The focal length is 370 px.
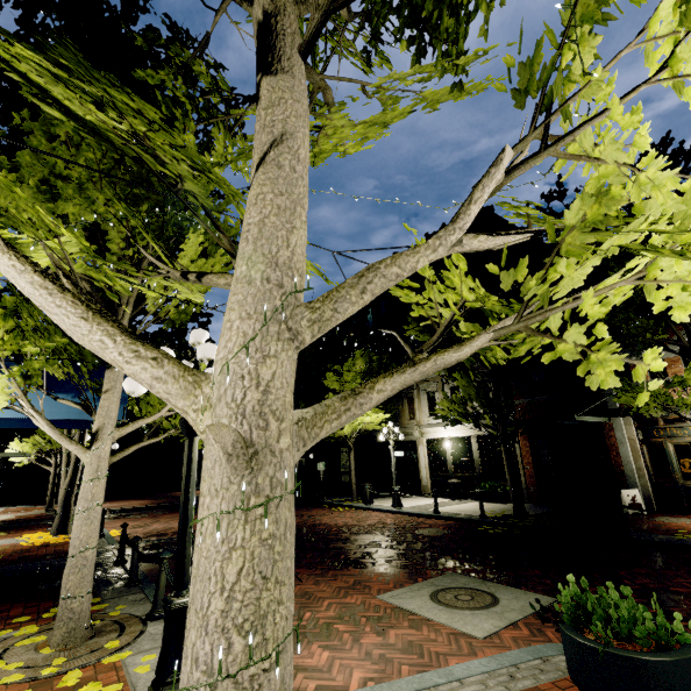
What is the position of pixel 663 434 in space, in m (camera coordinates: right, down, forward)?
(10.86, 3.04, 13.05)

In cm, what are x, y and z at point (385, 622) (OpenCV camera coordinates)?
(57, 396, 536)

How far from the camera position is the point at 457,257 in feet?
10.0

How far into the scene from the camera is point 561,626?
3564 millimetres

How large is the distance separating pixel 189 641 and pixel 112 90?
311cm

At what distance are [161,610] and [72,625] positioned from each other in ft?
3.65

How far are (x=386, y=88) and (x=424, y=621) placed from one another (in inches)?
255

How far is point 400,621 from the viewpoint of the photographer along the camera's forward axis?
538 cm

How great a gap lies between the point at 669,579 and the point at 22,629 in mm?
10343

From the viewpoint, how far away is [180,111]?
4.01 m

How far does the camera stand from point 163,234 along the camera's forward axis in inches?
222

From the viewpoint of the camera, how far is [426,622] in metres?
5.32

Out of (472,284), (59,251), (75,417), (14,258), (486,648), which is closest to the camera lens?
(14,258)

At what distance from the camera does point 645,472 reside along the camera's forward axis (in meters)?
13.1

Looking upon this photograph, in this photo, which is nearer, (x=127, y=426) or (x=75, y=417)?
(x=127, y=426)

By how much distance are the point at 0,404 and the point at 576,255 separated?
6155 millimetres

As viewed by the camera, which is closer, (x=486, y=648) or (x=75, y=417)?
(x=486, y=648)

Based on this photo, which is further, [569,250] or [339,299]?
[569,250]

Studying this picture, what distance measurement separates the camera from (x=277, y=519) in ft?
3.70

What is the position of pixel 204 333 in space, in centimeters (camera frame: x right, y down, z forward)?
(-172, -15, 447)

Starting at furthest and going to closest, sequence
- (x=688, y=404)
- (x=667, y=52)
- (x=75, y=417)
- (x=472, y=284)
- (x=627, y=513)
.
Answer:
(x=627, y=513)
(x=688, y=404)
(x=75, y=417)
(x=472, y=284)
(x=667, y=52)

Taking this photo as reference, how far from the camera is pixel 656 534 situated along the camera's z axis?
958 cm

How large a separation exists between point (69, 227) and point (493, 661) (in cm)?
760
